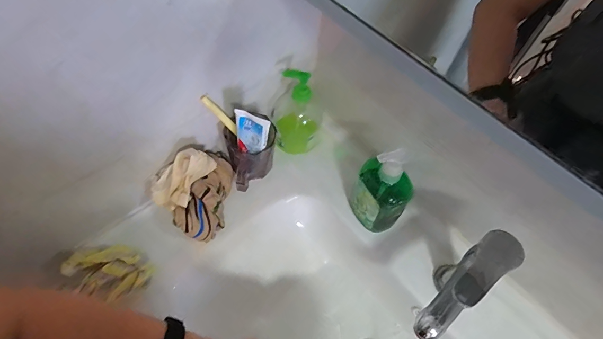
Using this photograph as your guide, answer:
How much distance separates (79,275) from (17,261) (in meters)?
0.074

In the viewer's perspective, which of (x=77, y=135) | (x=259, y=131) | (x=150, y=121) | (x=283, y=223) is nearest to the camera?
(x=77, y=135)

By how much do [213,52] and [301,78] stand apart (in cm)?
13.8

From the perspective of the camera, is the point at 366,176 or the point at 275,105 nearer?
the point at 366,176

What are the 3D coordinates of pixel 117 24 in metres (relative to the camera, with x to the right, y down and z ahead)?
(-0.177, -0.140, 0.339)

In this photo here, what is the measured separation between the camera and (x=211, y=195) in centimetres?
53.8

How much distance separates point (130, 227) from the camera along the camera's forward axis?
565 millimetres

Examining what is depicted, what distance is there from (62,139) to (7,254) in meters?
0.180

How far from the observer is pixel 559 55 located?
0.527 m

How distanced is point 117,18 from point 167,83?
3.95 inches

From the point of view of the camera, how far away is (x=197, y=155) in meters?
0.503

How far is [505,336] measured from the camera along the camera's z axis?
52.5 centimetres

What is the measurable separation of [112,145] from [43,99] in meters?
0.106

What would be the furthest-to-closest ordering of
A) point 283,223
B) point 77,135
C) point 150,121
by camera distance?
point 283,223 → point 150,121 → point 77,135

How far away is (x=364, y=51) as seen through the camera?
0.597 meters

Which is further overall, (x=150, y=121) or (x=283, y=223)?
(x=283, y=223)

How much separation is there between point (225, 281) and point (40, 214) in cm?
28.1

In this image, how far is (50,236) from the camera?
1.502 ft

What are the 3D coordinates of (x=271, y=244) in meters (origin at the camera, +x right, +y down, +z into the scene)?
(-0.053, 0.130, 0.610)

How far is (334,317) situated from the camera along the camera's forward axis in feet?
2.022

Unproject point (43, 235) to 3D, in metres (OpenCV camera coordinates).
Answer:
(-0.330, 0.085, 0.450)

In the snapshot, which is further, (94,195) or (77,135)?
(94,195)

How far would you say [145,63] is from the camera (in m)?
0.386
